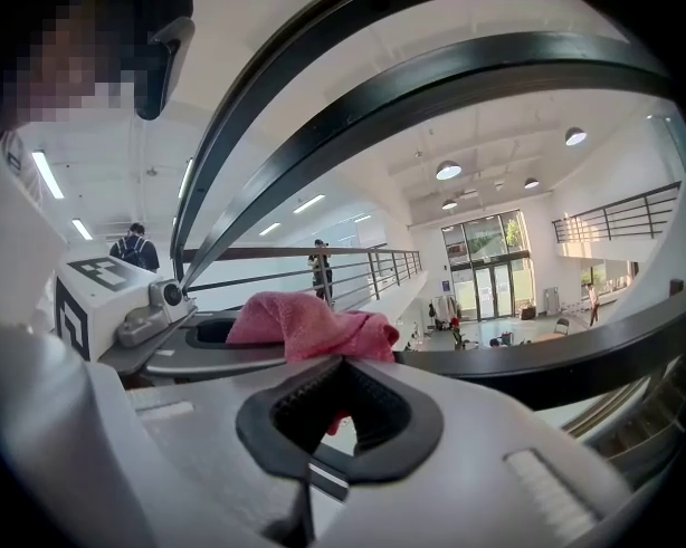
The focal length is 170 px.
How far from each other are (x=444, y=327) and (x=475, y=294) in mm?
1906

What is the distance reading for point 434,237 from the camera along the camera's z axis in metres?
6.380

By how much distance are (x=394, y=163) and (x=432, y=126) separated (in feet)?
4.779

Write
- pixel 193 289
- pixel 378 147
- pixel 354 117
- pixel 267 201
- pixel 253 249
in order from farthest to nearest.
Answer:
1. pixel 378 147
2. pixel 253 249
3. pixel 193 289
4. pixel 267 201
5. pixel 354 117

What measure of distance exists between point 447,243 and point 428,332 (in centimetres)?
378.1

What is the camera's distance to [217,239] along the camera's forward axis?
0.217 meters

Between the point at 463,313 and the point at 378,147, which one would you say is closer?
the point at 378,147

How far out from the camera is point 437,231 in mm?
6282

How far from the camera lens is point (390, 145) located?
3.339 meters

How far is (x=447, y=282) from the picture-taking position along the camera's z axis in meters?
6.267

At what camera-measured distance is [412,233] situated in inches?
267.13

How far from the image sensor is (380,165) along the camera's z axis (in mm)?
3965

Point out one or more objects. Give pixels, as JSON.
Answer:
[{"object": "rail", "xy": [450, 87]}]

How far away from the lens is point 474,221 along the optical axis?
5.639 metres

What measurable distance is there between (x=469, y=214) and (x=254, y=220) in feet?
24.508

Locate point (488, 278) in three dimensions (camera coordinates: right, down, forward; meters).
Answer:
(5.869, 0.175, 5.556)

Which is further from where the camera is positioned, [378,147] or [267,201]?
[378,147]

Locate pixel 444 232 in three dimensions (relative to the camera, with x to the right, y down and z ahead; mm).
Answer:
(4175, -1716, 6281)
